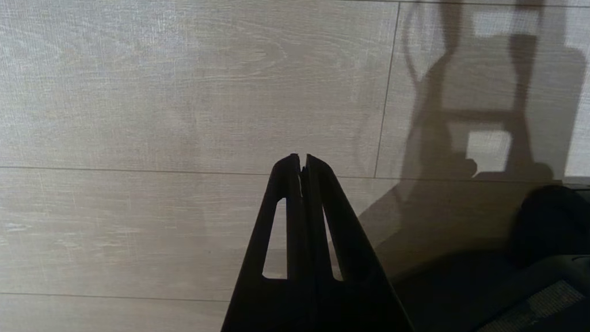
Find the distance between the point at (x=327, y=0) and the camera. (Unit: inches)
15.4 inches
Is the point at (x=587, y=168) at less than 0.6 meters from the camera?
Yes
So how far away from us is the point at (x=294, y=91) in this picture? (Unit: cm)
42.3 centimeters
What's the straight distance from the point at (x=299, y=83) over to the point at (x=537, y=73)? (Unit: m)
0.260 meters
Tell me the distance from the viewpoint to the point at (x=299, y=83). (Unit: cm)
42.0 centimeters
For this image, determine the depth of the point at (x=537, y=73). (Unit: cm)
42.9 centimeters
